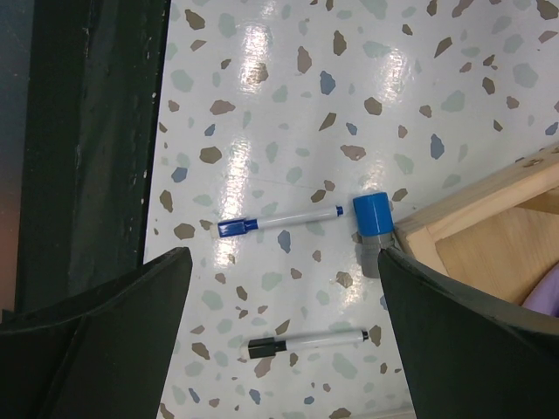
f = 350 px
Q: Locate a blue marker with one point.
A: (279, 219)
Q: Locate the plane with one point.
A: I don't see any plane in this image.
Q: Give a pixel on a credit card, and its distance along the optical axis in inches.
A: There isn't a credit card in this view.
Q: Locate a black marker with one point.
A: (306, 340)
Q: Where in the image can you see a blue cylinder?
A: (374, 218)
